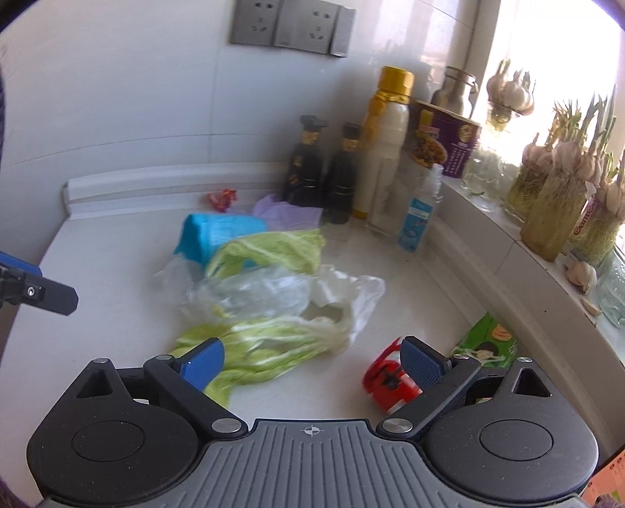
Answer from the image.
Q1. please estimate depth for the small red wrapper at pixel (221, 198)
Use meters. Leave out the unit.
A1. 0.42

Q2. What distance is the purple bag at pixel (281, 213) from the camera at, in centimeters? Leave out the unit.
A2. 40

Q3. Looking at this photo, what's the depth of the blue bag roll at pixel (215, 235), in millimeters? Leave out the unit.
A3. 271

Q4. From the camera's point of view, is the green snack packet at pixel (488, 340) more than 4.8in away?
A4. yes

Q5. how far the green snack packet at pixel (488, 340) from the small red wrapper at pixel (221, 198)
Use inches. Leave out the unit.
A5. 16

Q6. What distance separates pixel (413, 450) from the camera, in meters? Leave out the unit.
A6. 0.05

